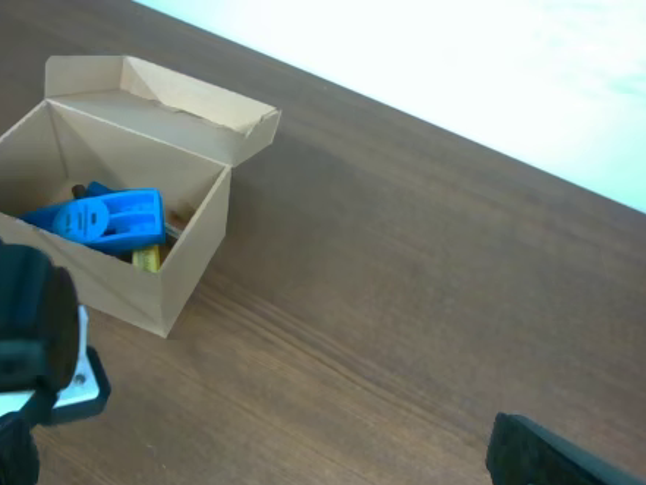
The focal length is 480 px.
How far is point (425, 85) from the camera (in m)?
0.64
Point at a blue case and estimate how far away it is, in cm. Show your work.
Pixel: (113, 220)
Edge pixels: (33, 212), (163, 224)
Size in pixels = sqrt((163 - 33)**2 + (224 - 212)**2) = 131 px
Actual size ~ 12.2 cm
Depth = focal length * actual size / size in pixels = 480 * 12.2 / 131 = 44.7 cm
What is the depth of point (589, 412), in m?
0.44
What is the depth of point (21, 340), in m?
0.18
